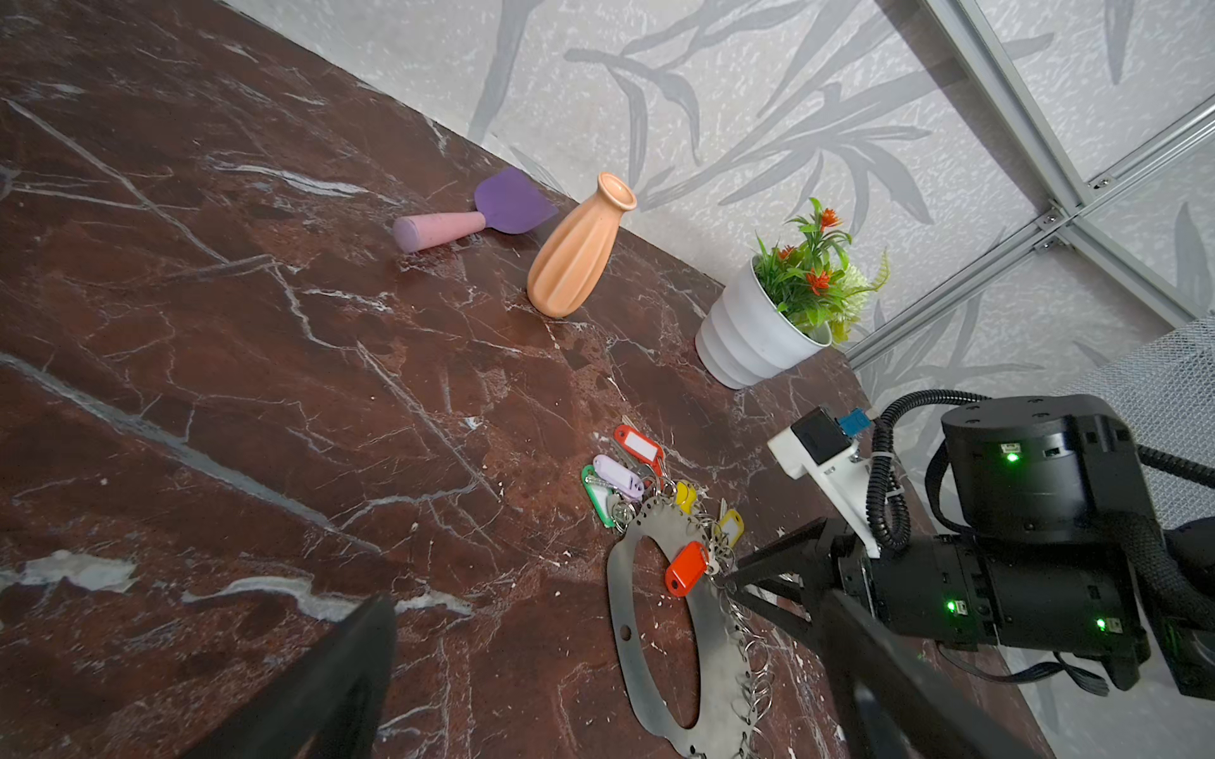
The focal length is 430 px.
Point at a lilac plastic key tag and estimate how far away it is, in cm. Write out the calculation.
Position in the image: (609, 467)
Opposite edges: (594, 459), (642, 494)
Size in pixels = sqrt((642 - 594)**2 + (494 - 459)**2) = 59 px
Real size ~ 5.1 cm
Distance from the camera = focal length * real size / size in pixels = 430 * 5.1 / 59 = 37.2 cm
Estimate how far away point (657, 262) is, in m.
0.618
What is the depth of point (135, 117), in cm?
29.0
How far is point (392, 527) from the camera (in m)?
0.244
